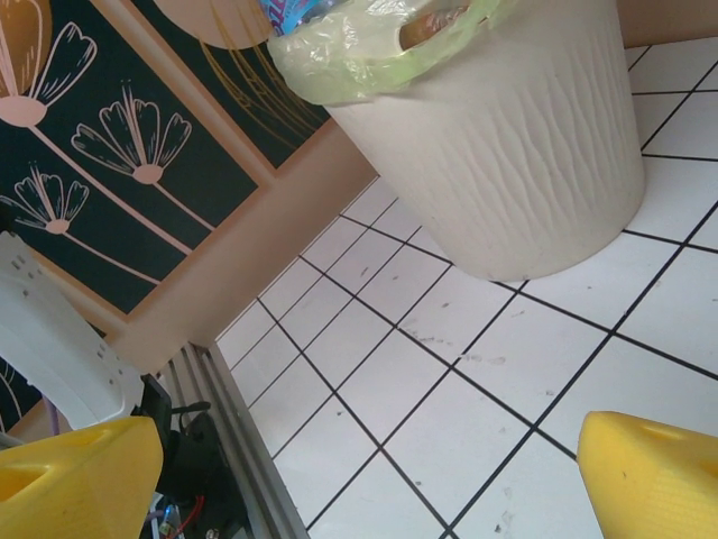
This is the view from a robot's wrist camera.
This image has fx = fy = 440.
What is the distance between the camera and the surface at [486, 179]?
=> 13.6 inches
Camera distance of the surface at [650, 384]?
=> 12.3 inches
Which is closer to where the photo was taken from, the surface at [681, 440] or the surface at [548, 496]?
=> the surface at [681, 440]
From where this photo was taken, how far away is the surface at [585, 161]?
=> 13.7 inches
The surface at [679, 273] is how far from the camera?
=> 13.9 inches
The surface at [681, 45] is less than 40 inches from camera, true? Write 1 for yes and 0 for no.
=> 1
